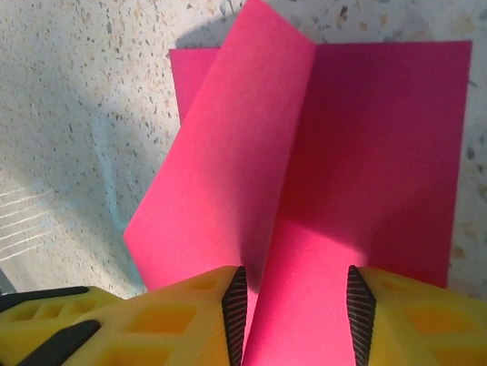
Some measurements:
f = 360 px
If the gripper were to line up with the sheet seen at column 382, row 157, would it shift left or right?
right
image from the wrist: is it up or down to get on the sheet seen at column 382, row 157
up
